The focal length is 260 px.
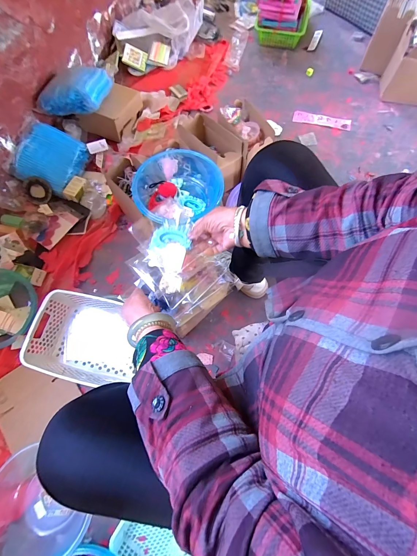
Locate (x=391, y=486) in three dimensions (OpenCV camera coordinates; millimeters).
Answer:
(88, 101, 128)

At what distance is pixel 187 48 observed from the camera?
50.84 inches

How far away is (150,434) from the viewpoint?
0.30 metres

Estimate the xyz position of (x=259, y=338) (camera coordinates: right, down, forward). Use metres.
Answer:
(0.071, 0.084, 0.369)

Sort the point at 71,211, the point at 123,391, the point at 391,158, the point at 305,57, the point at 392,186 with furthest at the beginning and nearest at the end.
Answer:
1. the point at 305,57
2. the point at 391,158
3. the point at 71,211
4. the point at 123,391
5. the point at 392,186

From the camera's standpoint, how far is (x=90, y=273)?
872 millimetres

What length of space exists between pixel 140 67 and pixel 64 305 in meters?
1.18

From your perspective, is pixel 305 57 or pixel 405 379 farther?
pixel 305 57

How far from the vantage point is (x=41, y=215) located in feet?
2.88

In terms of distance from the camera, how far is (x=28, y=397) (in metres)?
0.71

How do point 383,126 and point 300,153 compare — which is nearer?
point 300,153

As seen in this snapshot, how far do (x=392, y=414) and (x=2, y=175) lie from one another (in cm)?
117.5

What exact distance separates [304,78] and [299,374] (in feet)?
4.85

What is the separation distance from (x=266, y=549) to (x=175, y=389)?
0.540ft

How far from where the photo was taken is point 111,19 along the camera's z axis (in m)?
1.25

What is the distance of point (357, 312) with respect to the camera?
21.1 centimetres

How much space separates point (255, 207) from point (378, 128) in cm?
108.4

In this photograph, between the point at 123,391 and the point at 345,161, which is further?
the point at 345,161

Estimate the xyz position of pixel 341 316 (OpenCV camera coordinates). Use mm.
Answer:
(110, 31, 218)

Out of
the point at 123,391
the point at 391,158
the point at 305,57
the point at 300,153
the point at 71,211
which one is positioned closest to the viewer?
the point at 123,391

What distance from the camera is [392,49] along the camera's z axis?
112.1 cm

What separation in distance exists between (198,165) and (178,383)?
668mm

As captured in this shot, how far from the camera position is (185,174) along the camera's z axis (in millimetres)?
803
